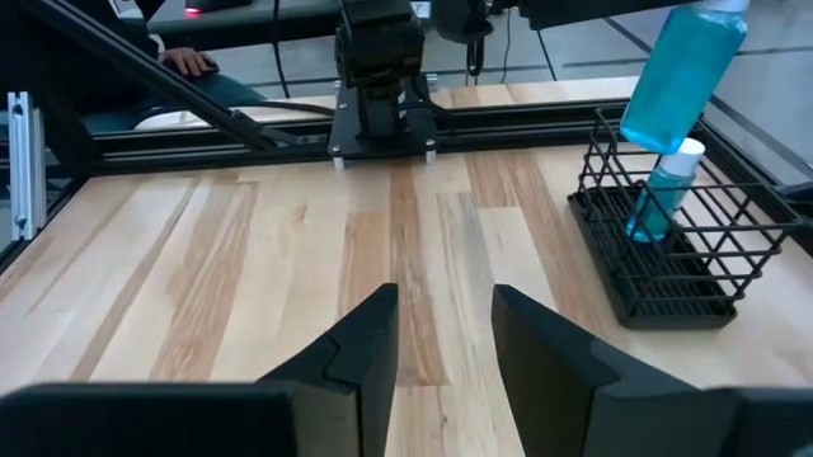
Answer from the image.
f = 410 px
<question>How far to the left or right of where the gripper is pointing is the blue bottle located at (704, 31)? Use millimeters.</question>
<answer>right 124 millimeters</answer>
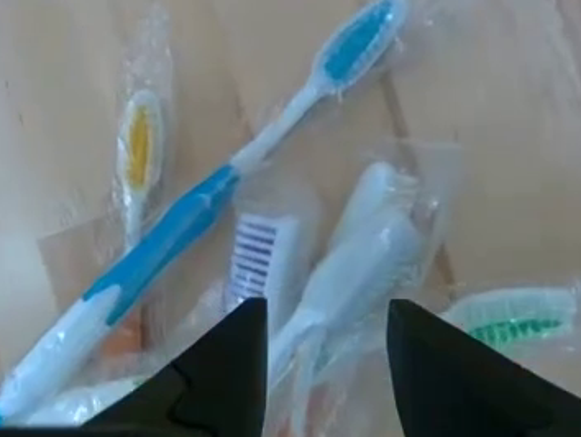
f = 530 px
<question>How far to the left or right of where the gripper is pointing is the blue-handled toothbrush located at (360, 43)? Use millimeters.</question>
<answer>right 11 millimeters</answer>
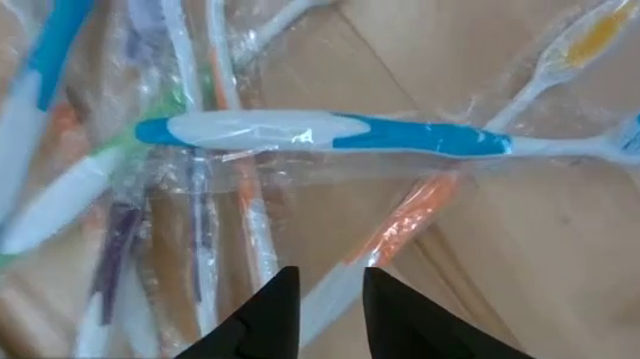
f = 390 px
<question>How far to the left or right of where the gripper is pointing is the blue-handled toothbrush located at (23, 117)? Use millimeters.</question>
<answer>left 104 millimeters</answer>
